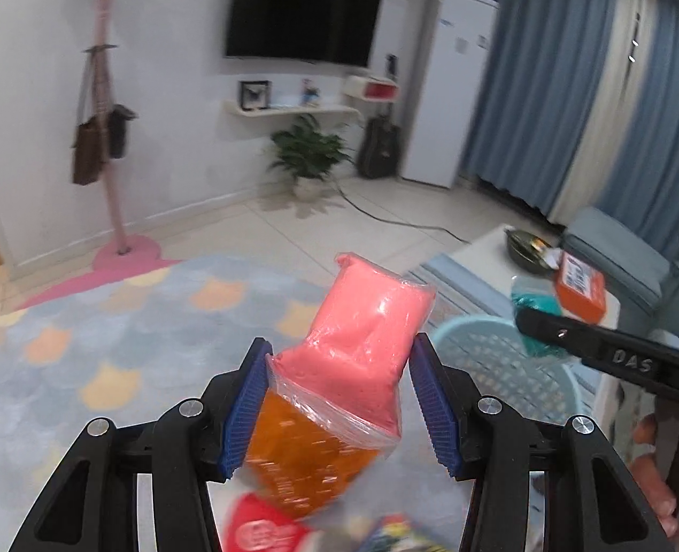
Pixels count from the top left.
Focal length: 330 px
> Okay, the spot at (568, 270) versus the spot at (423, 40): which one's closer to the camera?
the spot at (568, 270)
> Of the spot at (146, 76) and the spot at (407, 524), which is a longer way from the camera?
the spot at (146, 76)
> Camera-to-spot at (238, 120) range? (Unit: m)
around 1.61 meters
